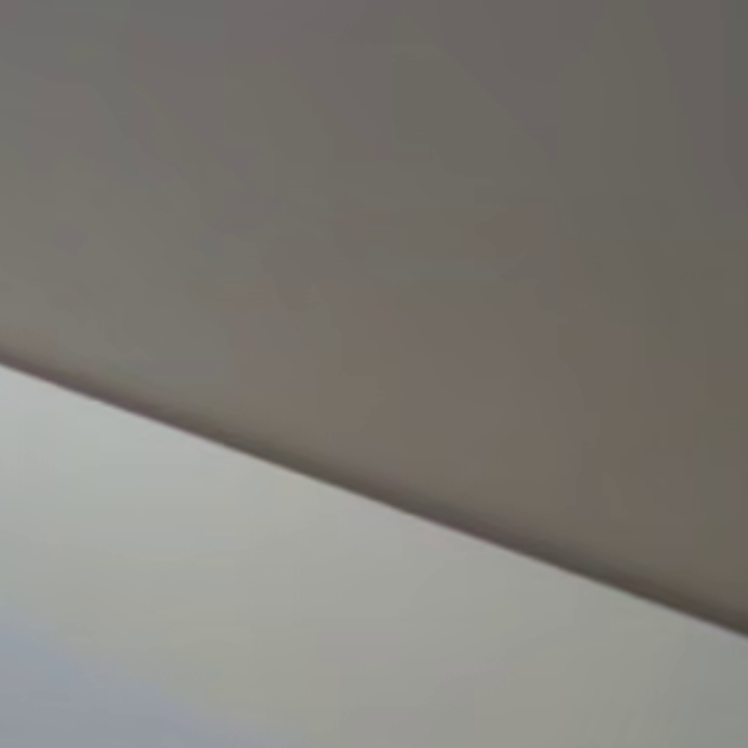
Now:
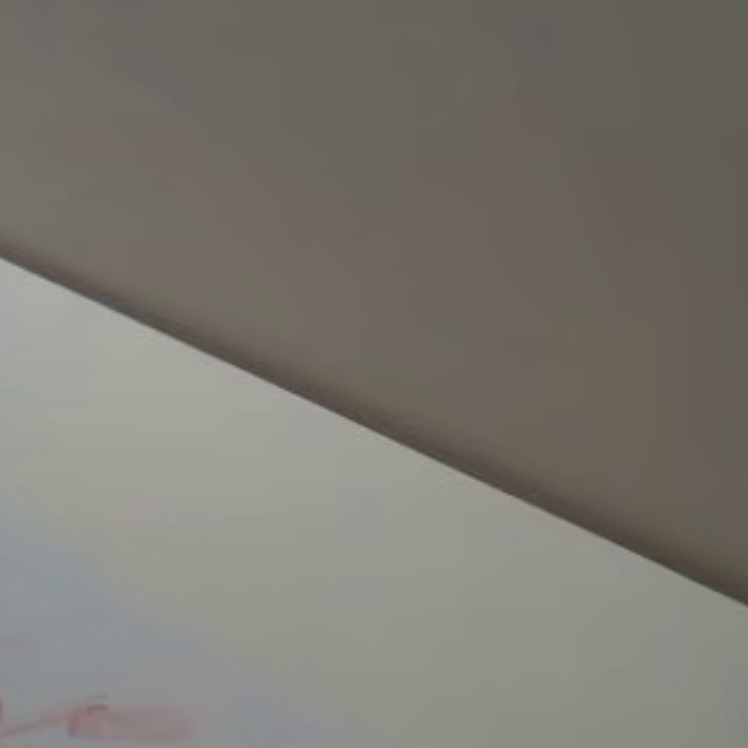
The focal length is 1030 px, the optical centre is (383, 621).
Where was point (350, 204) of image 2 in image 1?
[286, 279]
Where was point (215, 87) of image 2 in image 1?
[148, 184]
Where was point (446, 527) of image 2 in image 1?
[407, 576]
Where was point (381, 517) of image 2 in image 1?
[343, 573]
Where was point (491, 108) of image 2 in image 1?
[405, 178]
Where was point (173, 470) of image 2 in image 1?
[139, 547]
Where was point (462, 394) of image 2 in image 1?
[412, 448]
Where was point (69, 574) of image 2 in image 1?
[43, 656]
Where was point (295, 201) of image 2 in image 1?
[235, 282]
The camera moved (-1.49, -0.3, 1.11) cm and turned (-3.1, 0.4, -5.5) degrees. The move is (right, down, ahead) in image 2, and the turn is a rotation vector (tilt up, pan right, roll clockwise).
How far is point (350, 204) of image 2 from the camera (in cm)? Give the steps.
Match in image 1: (286, 279)
Lens distortion: small
Without the rotation = (286, 279) rotated by (3.1, -0.4, 5.5) degrees = (313, 207)
Disparity in x = 313 - 350 = -37 px
Pixels from centre = 313 - 383 = -70 px
Depth = (focal length * move right - pixels from centre * move ahead) / disparity = (1030 * (-1.49) - (-70) * 1.11) / (-37) = (-1534.7 - (-77.7)) / (-37) = -1457 / (-37) = 39.4 cm
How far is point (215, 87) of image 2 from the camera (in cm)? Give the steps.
Match in image 1: (148, 184)
Lens distortion: small
Without the rotation = (148, 184) rotated by (3.1, -0.4, 5.5) degrees = (181, 94)
Disparity in x = 181 - 215 = -34 px
Pixels from centre = 181 - 383 = -202 px
Depth = (focal length * move right - pixels from centre * move ahead) / disparity = (1030 * (-1.49) - (-202) * 1.11) / (-34) = (-1534.7 - (-224.22)) / (-34) = -1310.48 / (-34) = 38.5 cm
